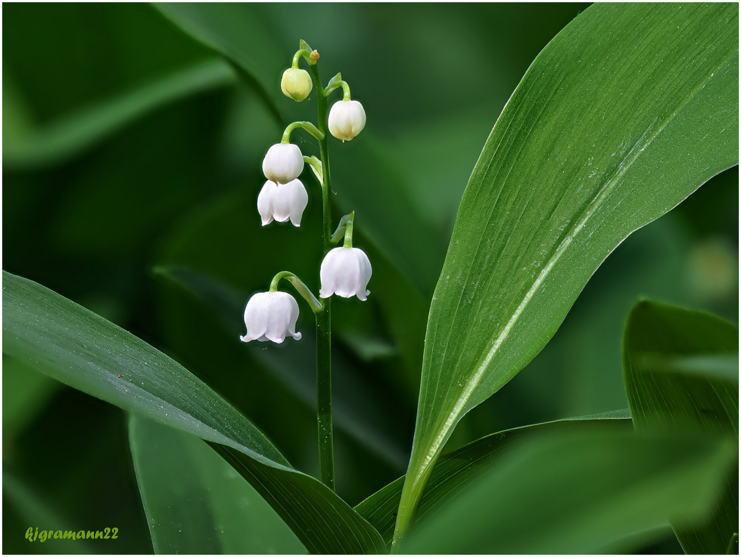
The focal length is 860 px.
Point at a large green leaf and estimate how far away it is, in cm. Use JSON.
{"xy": [466, 469], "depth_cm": 11.5}
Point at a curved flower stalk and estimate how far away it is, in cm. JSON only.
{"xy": [292, 207], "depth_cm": 12.2}
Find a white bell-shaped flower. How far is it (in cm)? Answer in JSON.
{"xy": [270, 317], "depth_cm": 12.0}
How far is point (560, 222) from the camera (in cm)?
10.9
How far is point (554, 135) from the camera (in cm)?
11.0
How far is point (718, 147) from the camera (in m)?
0.104
